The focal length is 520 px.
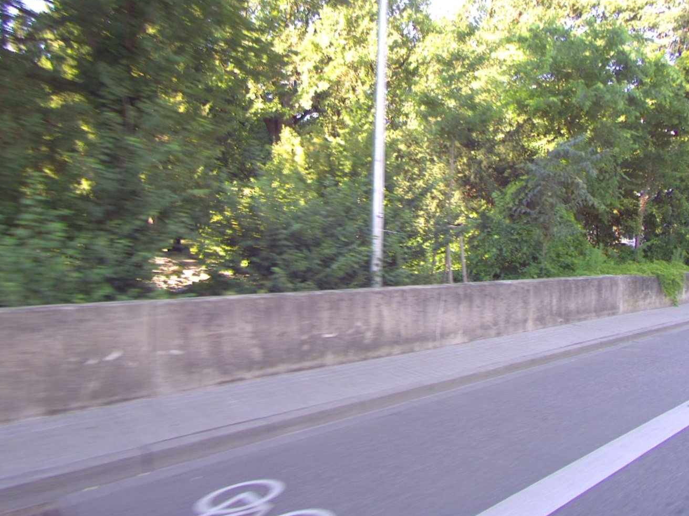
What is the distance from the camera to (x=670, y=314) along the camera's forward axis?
10934 mm

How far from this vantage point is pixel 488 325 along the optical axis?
25.6 feet

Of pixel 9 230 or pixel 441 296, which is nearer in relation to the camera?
pixel 9 230

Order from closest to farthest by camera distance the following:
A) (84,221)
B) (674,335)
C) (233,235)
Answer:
(84,221) < (233,235) < (674,335)

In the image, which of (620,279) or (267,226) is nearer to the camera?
(267,226)

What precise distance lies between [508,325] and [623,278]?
421 centimetres

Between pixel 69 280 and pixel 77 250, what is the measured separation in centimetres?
61

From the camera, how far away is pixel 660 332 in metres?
9.40

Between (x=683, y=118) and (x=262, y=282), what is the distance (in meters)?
15.0

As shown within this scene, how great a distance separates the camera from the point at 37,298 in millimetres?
4612

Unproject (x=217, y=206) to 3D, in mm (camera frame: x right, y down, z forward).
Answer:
(-1490, -583, 6006)

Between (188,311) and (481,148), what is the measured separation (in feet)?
36.3

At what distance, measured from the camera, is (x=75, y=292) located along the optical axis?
15.9 ft

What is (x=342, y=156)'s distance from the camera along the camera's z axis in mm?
10090

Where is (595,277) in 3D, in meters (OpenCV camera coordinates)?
(4.67, 0.34, 10.08)

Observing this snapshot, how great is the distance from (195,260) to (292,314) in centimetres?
120

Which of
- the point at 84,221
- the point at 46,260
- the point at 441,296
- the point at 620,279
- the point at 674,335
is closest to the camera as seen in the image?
the point at 46,260

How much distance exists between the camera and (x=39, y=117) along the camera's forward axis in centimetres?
540

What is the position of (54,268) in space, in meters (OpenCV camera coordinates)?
(-2.76, 0.10, 4.80)

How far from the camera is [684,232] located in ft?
64.6

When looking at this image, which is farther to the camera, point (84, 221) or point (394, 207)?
point (394, 207)

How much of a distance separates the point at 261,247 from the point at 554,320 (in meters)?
5.49

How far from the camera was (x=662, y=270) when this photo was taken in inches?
484
